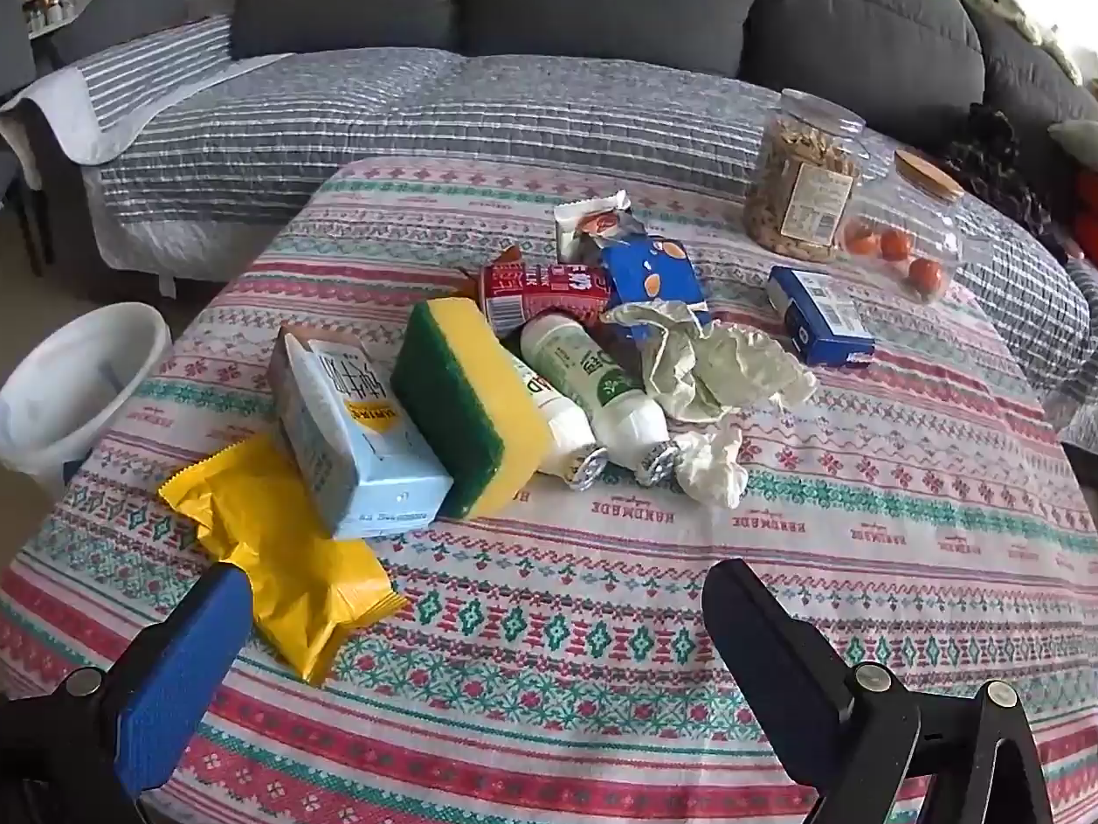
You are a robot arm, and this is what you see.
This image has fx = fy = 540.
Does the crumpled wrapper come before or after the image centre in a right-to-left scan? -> After.
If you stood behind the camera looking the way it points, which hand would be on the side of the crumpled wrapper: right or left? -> Left.
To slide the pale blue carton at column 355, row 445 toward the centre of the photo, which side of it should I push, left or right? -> Left.
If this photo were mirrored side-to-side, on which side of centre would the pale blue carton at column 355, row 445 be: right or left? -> Right.
